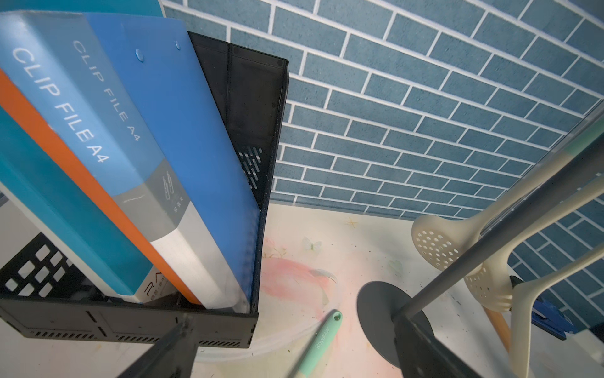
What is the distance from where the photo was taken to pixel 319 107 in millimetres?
414

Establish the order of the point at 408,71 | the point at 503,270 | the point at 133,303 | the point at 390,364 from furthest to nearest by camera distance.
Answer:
1. the point at 408,71
2. the point at 390,364
3. the point at 503,270
4. the point at 133,303

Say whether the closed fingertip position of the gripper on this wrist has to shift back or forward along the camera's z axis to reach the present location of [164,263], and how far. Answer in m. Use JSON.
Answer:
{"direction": "forward", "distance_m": 0.094}

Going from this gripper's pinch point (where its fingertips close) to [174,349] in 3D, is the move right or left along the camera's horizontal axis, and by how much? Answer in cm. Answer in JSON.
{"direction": "left", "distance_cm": 4.1}

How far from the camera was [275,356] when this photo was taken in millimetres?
289

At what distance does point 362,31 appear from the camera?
0.343m

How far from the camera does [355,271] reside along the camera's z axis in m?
0.428

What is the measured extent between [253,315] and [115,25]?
25.9 centimetres

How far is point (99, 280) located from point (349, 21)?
1.485 ft

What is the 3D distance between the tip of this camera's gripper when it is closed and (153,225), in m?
0.129

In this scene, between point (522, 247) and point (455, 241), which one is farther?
point (522, 247)

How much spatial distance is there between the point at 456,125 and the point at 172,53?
54.0cm

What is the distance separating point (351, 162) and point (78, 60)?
1.515ft

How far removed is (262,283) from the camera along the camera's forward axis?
1.175ft

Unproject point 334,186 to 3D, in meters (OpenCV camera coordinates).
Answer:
(0.101, -0.038, 0.543)

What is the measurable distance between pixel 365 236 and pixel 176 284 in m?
0.412

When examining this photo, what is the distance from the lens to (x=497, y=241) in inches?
9.33

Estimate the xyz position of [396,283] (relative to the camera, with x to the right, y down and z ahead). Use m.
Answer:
(0.207, 0.155, 0.431)

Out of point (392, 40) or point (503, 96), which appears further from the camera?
point (503, 96)

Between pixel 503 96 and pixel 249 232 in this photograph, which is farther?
pixel 503 96

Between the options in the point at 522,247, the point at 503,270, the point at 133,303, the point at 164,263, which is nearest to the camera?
the point at 164,263

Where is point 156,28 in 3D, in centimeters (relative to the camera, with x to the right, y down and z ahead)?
(-12.9, -15.2, 19.8)

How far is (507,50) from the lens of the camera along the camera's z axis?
380 millimetres

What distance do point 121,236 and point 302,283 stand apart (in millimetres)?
274

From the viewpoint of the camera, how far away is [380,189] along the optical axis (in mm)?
566

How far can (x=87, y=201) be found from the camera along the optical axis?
6.48 inches

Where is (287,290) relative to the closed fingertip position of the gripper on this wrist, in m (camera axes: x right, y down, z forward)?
(-0.014, 0.091, 0.266)
